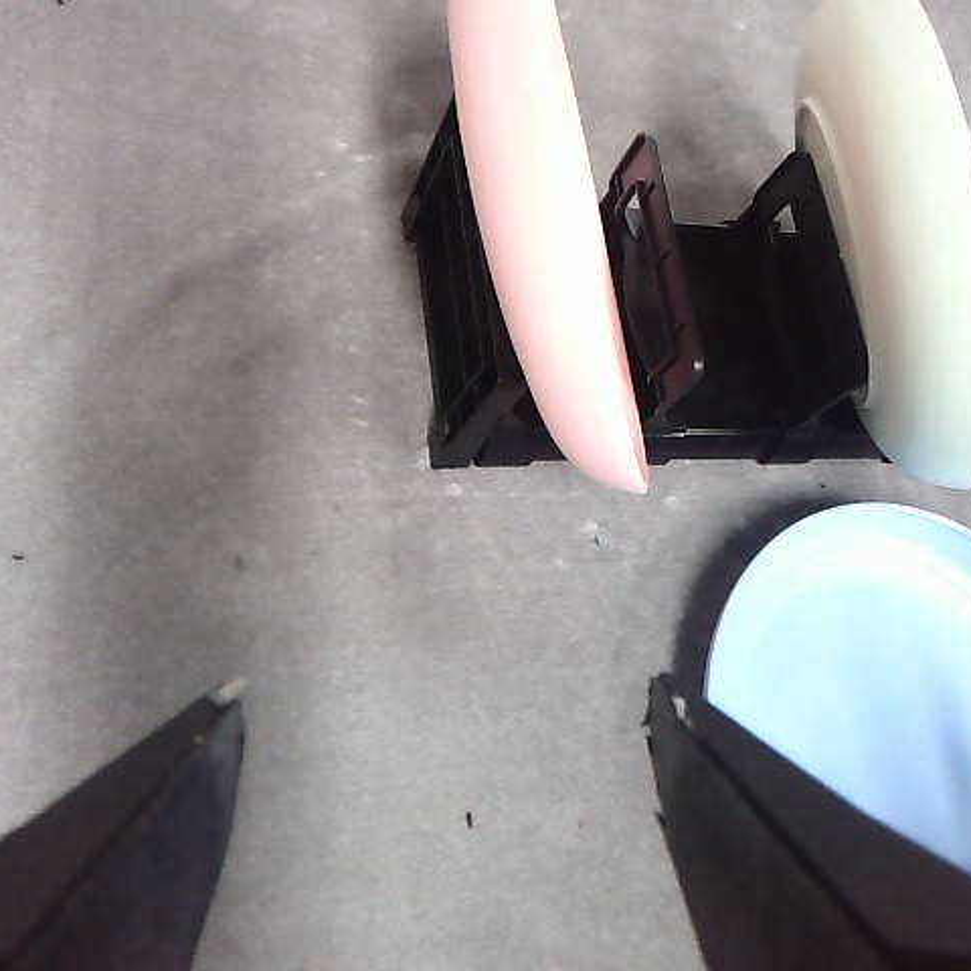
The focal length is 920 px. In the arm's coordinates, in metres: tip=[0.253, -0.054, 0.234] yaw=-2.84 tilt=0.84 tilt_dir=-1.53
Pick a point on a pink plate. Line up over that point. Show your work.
Pink plate: at (547, 243)
Going straight down, the gripper lands at: (283, 839)
Gap right in the image ≈ 0.043 m
Gap up in the image ≈ 0.134 m
Image right, in the arm's axes = (cos(yaw), sin(yaw)) = (cos(-2.84), sin(-2.84)) = (-0.955, -0.297)
Image up, in the arm's axes = (-sin(yaw), cos(yaw)) = (0.297, -0.955)
Move = gap right · image right + gap up · image up = 0.043 · (-0.955, -0.297) + 0.134 · (0.297, -0.955) = (-0.001, -0.141) m
Target = tip + move = (0.253, -0.054) + (-0.001, -0.141) = (0.252, -0.195) m
Distance to move = √((-0.001)² + (-0.141)²) = 0.141 m
Lined up before moving (within 0.02 m)? 0.141 ≥ 0.02, so no
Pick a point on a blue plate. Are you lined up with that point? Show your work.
Blue plate: at (919, 686)
Going straight down, the gripper lands at: (283, 839)
Gap right in the image ≈ 0.268 m
Gap up in the image ≈ 0.065 m
Image right, in the arm's axes = (cos(yaw), sin(yaw)) = (cos(-2.84), sin(-2.84)) = (-0.955, -0.297)
Image up, in the arm's axes = (-sin(yaw), cos(yaw)) = (0.297, -0.955)
Move = gap right · image right + gap up · image up = 0.268 · (-0.955, -0.297) + 0.065 · (0.297, -0.955) = (-0.237, -0.142) m
Target = tip + move = (0.253, -0.054) + (-0.237, -0.142) = (0.016, -0.196) m
Distance to move = √((-0.237)² + (-0.142)²) = 0.276 m
Lined up (within 0.02 m)? 0.276 ≥ 0.02, so no
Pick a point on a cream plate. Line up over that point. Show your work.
Cream plate: at (909, 243)
Going straight down, the gripper lands at: (283, 839)
Gap right in the image ≈ 0.162 m
Gap up in the image ≈ 0.161 m
Image right, in the arm's axes = (cos(yaw), sin(yaw)) = (cos(-2.84), sin(-2.84)) = (-0.955, -0.297)
Image up, in the arm's axes = (-sin(yaw), cos(yaw)) = (0.297, -0.955)
Move = gap right · image right + gap up · image up = 0.162 · (-0.955, -0.297) + 0.161 · (0.297, -0.955) = (-0.107, -0.202) m
Target = tip + move = (0.253, -0.054) + (-0.107, -0.202) = (0.146, -0.256) m
Distance to move = √((-0.107)² + (-0.202)²) = 0.229 m
Lined up before moving (within 0.02 m)? 0.229 ≥ 0.02, so no
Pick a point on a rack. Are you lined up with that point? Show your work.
Rack: at (717, 306)
Going straight down, the gripper lands at: (283, 839)
Gap right in the image ≈ 0.178 m
Gap up in the image ≈ 0.228 m
Image right, in the arm's axes = (cos(yaw), sin(yaw)) = (cos(-2.84), sin(-2.84)) = (-0.955, -0.297)
Image up, in the arm's axes = (-sin(yaw), cos(yaw)) = (0.297, -0.955)
Move = gap right · image right + gap up · image up = 0.178 · (-0.955, -0.297) + 0.228 · (0.297, -0.955) = (-0.102, -0.271) m
Target = tip + move = (0.253, -0.054) + (-0.102, -0.271) = (0.151, -0.325) m
Distance to move = √((-0.102)² + (-0.271)²) = 0.290 m
Lined up (within 0.02 m)? 0.290 ≥ 0.02, so no
